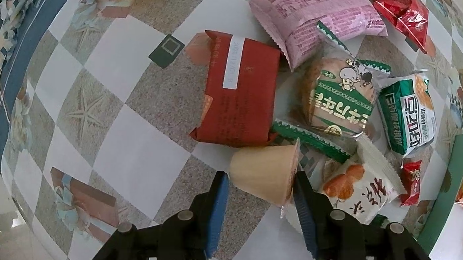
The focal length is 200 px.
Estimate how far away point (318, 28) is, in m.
0.115
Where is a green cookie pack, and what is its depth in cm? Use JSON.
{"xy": [339, 99], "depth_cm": 11.9}
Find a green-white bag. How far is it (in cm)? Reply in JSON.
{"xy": [409, 113], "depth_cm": 12.5}
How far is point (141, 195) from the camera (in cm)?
12.6
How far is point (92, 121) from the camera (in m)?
0.125
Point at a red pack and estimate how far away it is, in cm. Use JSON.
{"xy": [240, 86], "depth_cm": 11.5}
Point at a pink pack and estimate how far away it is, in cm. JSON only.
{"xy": [316, 16], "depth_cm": 11.4}
